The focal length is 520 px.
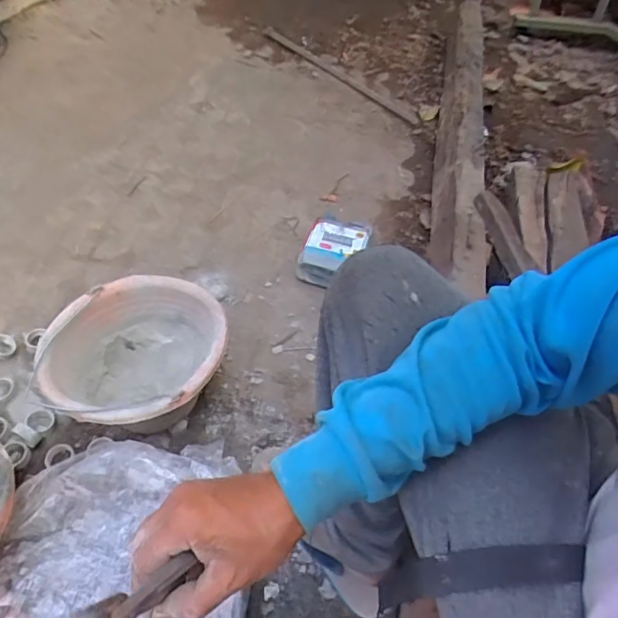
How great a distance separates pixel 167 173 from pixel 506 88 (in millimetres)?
928

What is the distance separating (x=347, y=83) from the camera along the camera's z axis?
146.2 centimetres

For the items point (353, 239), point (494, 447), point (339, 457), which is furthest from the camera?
point (353, 239)

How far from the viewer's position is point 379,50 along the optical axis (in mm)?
1501

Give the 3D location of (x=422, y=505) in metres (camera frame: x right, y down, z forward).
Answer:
(0.091, 0.157, 0.414)

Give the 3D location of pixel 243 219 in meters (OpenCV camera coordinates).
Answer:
(-0.145, -0.198, 1.147)

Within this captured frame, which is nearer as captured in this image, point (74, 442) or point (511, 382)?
point (511, 382)

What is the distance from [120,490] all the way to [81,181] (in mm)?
800

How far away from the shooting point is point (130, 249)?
3.561 feet

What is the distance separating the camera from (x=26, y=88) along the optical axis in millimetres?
1445

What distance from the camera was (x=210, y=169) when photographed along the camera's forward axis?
1282mm

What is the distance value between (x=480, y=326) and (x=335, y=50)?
1446 mm

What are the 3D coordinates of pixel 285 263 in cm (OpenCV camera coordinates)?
(-4.9, -9.5, 107.7)

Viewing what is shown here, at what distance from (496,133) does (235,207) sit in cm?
68.6

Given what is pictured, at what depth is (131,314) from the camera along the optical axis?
0.842 meters

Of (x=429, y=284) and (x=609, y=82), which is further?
(x=609, y=82)

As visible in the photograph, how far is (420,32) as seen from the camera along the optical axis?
59.29 inches

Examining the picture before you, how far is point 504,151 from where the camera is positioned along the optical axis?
1.272 m

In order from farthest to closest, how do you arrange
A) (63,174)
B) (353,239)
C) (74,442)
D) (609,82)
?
(609,82) > (63,174) > (353,239) > (74,442)

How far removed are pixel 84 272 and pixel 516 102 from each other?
115.9 cm

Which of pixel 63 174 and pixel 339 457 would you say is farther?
pixel 63 174

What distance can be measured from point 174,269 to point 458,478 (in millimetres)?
779

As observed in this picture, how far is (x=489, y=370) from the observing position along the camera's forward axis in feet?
1.262
